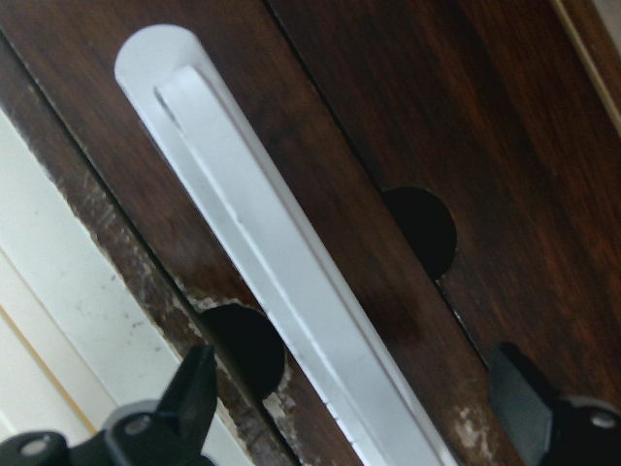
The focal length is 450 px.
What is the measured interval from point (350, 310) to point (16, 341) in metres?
0.122

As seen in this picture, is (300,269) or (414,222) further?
(414,222)

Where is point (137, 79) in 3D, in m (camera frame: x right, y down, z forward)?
(-0.059, -0.050, 0.148)

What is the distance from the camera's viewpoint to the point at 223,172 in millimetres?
144

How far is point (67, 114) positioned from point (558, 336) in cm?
20.5

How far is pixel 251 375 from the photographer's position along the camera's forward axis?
17.0cm

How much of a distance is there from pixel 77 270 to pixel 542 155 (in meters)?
0.182

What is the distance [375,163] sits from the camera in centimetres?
17.0

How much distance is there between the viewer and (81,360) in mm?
167

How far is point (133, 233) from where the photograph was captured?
163 millimetres

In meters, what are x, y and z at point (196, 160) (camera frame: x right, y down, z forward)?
(-0.039, -0.023, 0.144)

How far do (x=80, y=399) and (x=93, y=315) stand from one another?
0.032 metres

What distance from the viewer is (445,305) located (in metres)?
0.178

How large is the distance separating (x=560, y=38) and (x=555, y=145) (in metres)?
0.041

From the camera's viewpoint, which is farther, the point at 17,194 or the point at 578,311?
the point at 578,311

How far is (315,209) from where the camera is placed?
16.9 cm

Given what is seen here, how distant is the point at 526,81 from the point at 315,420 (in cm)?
15.3

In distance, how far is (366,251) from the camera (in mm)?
172

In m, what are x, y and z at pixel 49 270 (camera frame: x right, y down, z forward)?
(-0.098, 0.014, 0.165)

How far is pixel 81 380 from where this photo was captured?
0.168 metres
